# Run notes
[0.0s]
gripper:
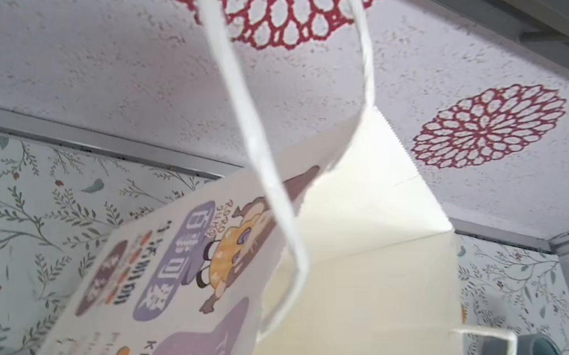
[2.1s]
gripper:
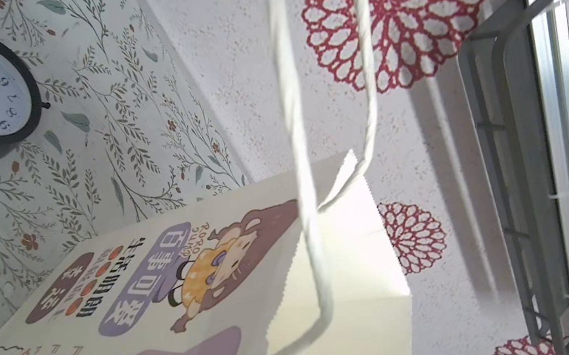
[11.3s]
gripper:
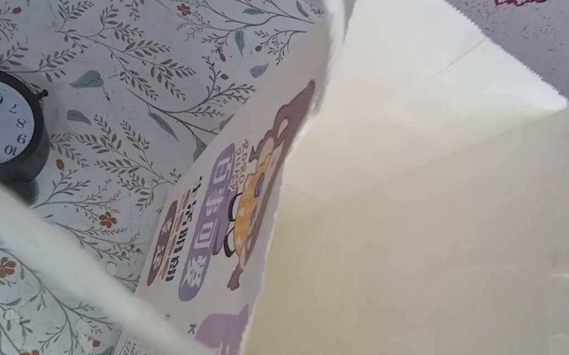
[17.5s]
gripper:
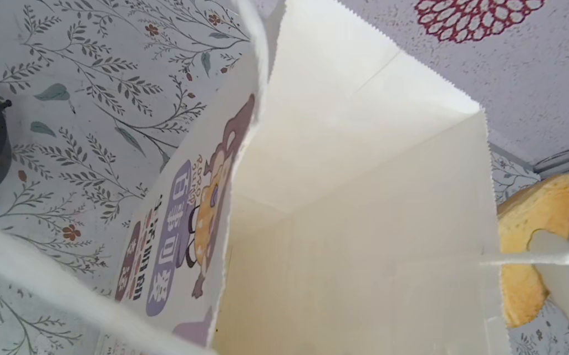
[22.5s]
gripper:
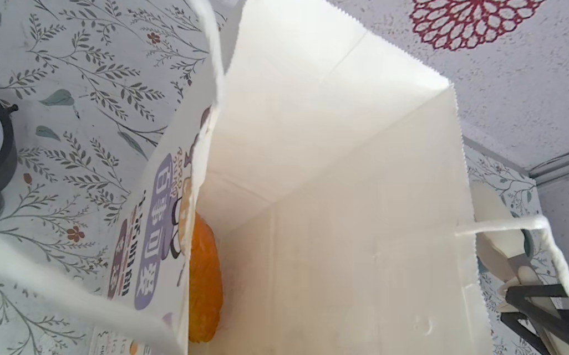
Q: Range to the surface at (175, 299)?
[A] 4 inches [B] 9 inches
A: [A] 4 inches
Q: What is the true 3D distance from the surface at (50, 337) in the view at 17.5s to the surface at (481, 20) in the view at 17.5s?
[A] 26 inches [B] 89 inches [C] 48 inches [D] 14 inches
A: [A] 26 inches
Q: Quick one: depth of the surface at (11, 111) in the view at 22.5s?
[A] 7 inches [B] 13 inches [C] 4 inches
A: [B] 13 inches
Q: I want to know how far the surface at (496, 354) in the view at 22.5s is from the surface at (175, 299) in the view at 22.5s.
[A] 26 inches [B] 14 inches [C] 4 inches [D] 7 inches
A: [A] 26 inches
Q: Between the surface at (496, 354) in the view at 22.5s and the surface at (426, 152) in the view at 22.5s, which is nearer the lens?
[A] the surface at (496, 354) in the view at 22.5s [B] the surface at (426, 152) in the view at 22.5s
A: [B] the surface at (426, 152) in the view at 22.5s
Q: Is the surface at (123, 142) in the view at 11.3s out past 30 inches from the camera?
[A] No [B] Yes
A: [A] No
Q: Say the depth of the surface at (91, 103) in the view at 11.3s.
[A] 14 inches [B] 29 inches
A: [A] 14 inches
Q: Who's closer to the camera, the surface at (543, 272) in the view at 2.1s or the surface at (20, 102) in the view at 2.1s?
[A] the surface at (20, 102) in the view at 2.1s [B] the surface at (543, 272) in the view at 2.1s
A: [A] the surface at (20, 102) in the view at 2.1s
